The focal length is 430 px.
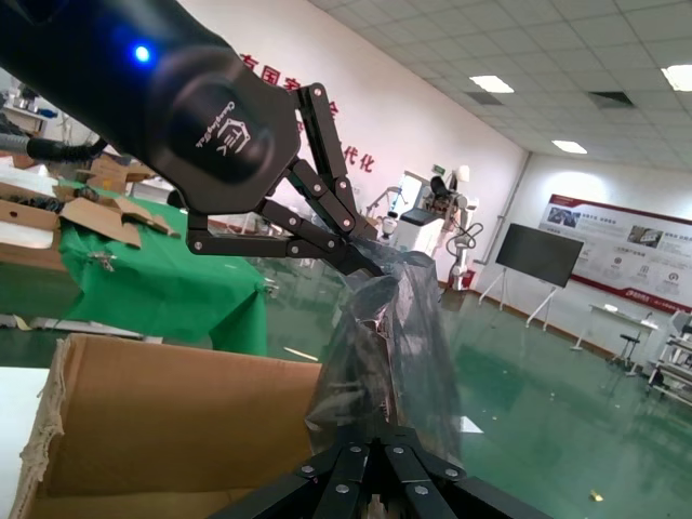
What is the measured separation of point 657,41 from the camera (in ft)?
13.591

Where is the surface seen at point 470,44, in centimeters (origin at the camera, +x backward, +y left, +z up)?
(-540.8, -157.6, 279.8)

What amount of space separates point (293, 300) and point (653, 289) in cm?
533.8

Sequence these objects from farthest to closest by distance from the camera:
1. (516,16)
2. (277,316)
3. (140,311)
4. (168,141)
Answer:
(516,16) → (277,316) → (140,311) → (168,141)

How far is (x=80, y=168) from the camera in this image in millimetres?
2920

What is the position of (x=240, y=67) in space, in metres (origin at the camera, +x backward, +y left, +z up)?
(-0.205, 0.052, 0.095)

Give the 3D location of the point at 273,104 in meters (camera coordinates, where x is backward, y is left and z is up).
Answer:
(-0.218, 0.039, 0.082)

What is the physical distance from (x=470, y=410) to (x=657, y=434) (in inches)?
89.53

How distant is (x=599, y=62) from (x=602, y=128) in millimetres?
1744

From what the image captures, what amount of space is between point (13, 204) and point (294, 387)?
1.132 meters

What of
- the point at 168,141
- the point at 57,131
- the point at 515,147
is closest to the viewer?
the point at 168,141

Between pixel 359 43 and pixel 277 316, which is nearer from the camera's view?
pixel 277 316

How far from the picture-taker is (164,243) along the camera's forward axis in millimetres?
1460

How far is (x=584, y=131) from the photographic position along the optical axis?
650.4 cm

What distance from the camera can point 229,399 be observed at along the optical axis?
44.2 centimetres

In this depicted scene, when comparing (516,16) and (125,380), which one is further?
(516,16)

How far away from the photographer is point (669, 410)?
485.1 cm

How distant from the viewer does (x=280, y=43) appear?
5.750 meters

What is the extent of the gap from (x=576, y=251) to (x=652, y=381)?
6.760 feet

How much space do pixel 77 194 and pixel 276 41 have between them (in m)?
5.006

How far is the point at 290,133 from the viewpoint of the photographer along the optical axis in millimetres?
226

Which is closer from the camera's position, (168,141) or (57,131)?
(168,141)

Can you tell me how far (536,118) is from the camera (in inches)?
264.14
